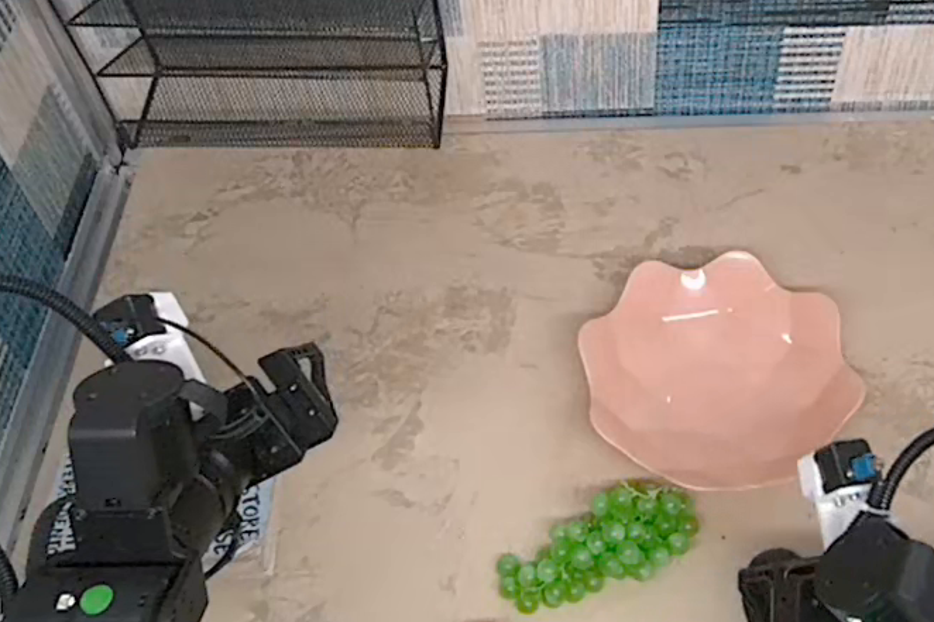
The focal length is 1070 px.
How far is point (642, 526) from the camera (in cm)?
88.6
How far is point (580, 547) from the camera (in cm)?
86.8
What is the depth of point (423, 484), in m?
0.95
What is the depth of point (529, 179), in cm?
119.2
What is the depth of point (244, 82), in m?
1.22
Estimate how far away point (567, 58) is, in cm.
120.1
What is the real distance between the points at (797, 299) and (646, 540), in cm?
27.7
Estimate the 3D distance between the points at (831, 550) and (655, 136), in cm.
68.2
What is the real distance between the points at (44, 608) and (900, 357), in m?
0.76
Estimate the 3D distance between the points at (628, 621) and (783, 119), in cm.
64.0
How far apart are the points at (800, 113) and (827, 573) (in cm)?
75.2
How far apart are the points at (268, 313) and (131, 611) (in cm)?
56.9
